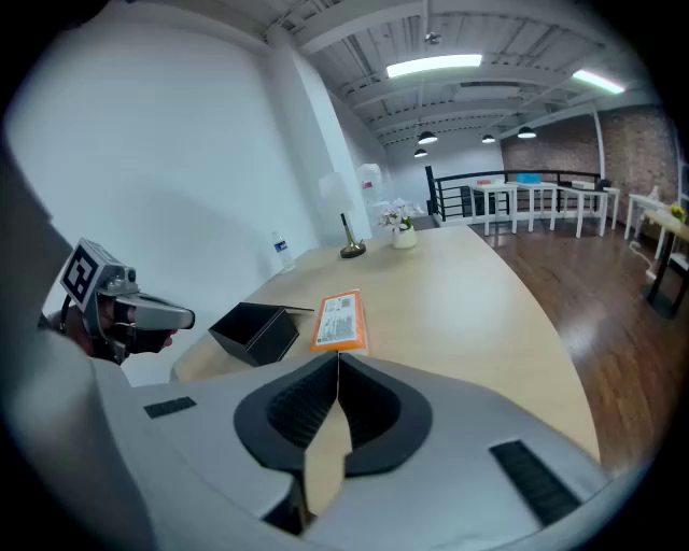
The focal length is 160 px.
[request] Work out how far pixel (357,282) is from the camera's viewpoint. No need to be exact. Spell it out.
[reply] Fifty-five centimetres
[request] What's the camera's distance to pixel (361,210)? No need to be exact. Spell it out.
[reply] One hundred sixty-one centimetres
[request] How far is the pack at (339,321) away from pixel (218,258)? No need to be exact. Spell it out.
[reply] Sixty-four centimetres
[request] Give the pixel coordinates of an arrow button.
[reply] Not in the image
